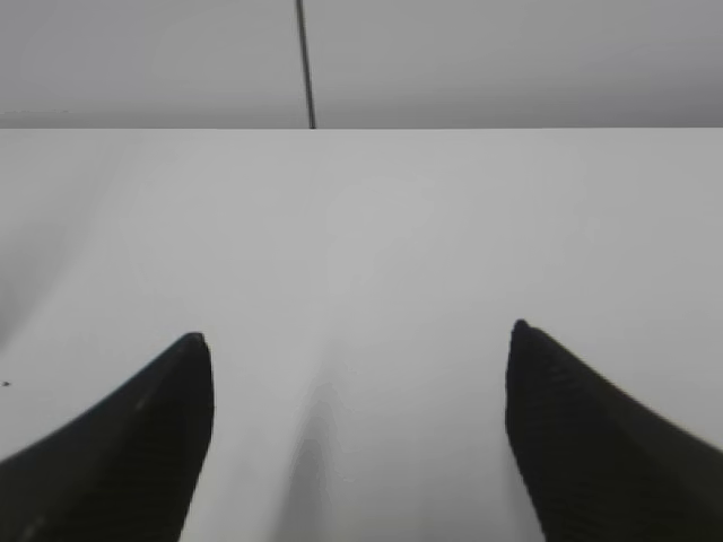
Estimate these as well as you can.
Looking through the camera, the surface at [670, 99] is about 34.5 centimetres away.
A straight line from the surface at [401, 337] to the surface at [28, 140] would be 29.8 centimetres long.
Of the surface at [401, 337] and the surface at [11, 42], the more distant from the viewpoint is the surface at [11, 42].
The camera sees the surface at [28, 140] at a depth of 36.3 centimetres.
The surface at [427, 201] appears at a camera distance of 27.4 centimetres.
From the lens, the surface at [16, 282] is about 24.9 centimetres away.
